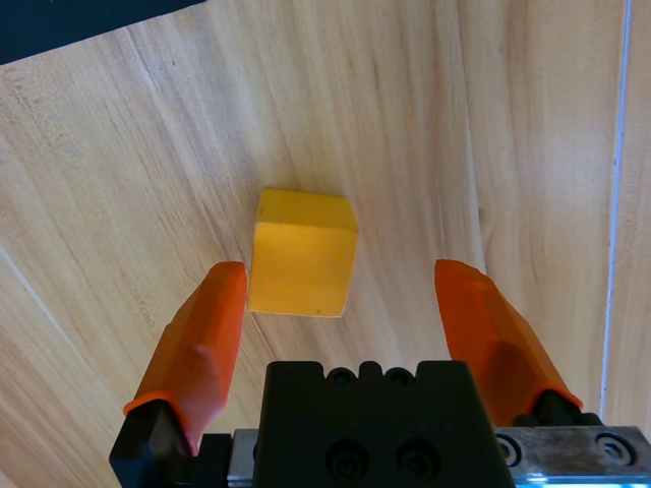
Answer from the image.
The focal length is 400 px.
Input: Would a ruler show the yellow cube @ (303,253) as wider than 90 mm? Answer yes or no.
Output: no
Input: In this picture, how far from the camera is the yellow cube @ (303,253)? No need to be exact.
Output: Roughly 15 cm.
